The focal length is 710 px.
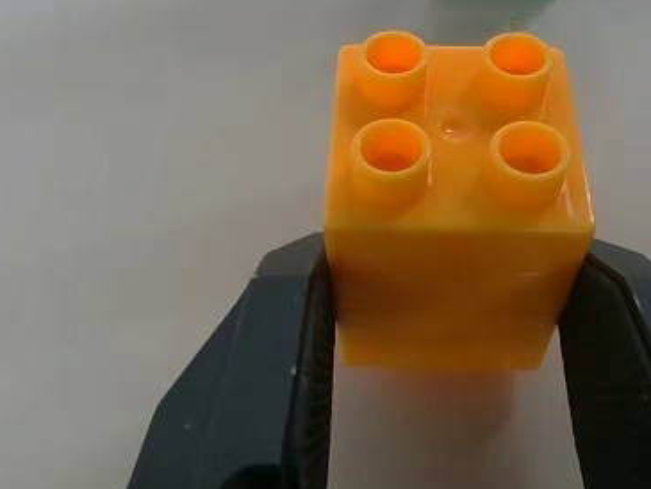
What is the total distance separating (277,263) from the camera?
0.089m

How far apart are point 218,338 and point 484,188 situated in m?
0.036

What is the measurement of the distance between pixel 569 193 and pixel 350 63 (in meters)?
0.036

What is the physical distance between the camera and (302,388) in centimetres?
6.8

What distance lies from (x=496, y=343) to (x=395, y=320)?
0.016 metres

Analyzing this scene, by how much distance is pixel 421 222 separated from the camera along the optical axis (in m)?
0.082

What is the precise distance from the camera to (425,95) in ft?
0.311

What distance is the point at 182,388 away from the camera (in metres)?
0.069

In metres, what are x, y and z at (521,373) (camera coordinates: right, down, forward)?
(0.029, 0.019, 0.102)

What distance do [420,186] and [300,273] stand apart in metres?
0.018

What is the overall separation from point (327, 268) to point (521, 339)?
0.031 meters

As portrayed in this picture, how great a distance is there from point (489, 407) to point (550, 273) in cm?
2.4

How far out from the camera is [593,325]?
0.083 meters

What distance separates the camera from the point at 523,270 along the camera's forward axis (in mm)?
86

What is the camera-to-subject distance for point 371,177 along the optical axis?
0.081 m

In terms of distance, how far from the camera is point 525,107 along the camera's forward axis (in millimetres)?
90

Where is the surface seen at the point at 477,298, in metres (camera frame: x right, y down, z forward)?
(0.020, 0.007, 0.092)

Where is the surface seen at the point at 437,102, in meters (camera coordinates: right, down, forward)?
(0.015, -0.019, 0.094)
